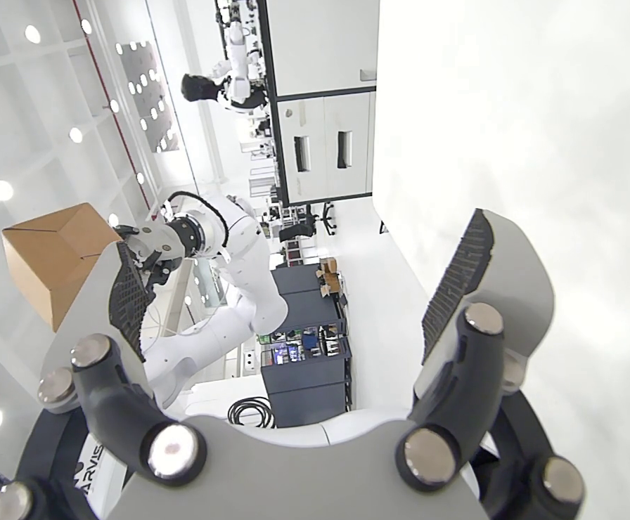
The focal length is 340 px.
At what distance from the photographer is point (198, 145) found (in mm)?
5749

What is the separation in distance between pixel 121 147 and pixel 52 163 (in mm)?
1584

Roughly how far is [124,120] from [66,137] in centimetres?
138.5

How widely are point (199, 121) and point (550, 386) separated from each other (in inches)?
246.86

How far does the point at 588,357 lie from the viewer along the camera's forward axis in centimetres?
27.8

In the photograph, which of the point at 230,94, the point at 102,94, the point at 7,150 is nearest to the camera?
the point at 230,94

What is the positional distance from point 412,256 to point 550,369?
0.32 m

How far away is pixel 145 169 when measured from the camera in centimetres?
583.8

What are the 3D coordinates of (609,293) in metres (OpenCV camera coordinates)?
(0.220, 0.026, 0.248)

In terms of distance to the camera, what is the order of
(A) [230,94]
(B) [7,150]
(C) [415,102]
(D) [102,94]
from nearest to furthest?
1. (C) [415,102]
2. (A) [230,94]
3. (B) [7,150]
4. (D) [102,94]

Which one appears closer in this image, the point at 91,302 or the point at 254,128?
the point at 91,302

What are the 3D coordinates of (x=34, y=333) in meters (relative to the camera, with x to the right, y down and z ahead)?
(-3.222, 0.850, 3.822)

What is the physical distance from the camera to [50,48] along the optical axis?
3.94 m

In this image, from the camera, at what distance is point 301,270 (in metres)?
4.30

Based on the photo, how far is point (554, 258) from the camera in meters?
0.30

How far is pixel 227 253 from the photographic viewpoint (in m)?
0.56

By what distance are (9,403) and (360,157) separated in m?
4.49

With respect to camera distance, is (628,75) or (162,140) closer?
(628,75)

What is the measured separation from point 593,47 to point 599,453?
320mm

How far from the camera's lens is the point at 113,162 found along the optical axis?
5.29 m

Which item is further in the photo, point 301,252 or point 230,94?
point 301,252

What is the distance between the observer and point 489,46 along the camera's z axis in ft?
1.04

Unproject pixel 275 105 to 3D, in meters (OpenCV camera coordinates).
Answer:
(-0.108, -0.408, 0.856)
